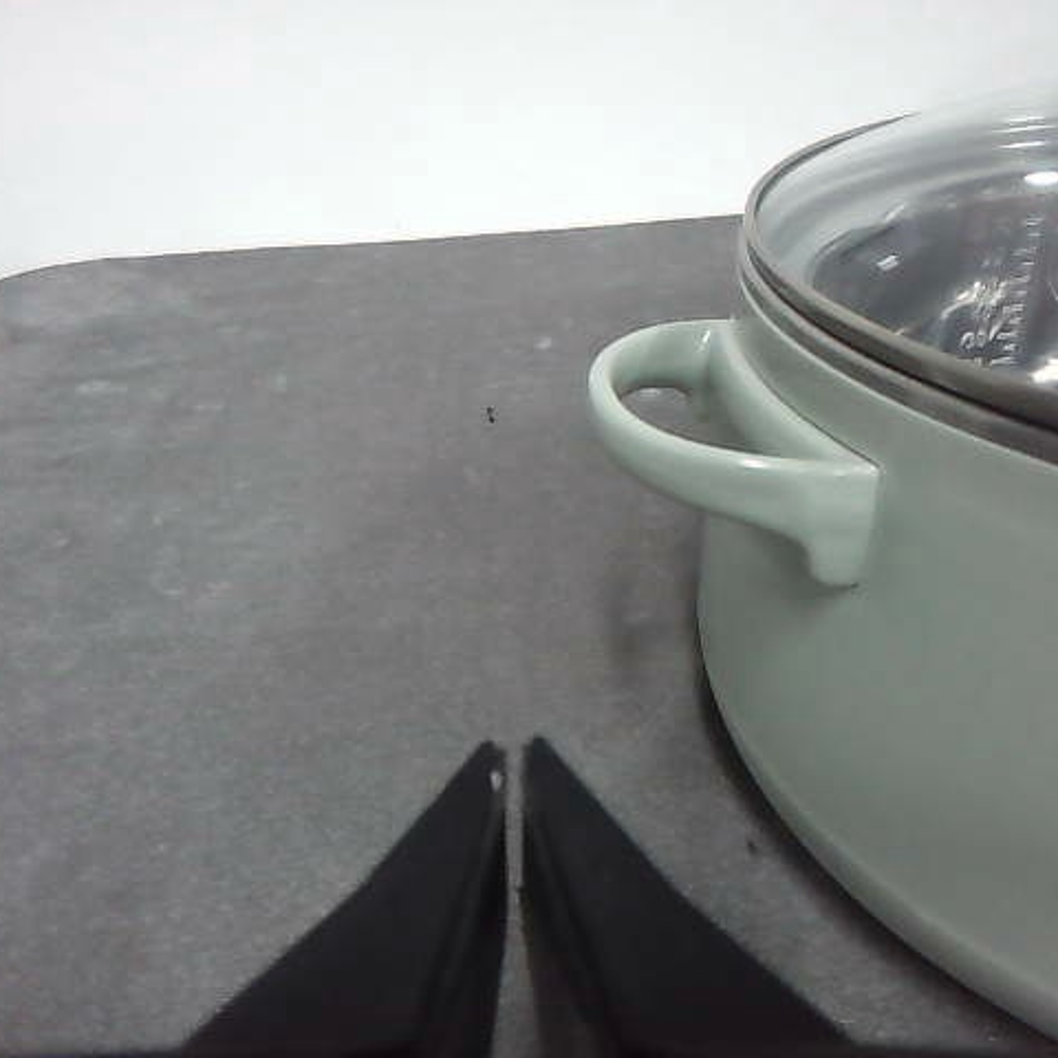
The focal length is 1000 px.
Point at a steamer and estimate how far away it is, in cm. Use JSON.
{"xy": [962, 664], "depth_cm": 16.7}
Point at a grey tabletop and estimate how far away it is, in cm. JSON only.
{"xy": [214, 574], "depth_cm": 38.2}
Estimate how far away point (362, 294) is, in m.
0.642
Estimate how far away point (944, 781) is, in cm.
17.8
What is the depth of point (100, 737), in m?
0.310
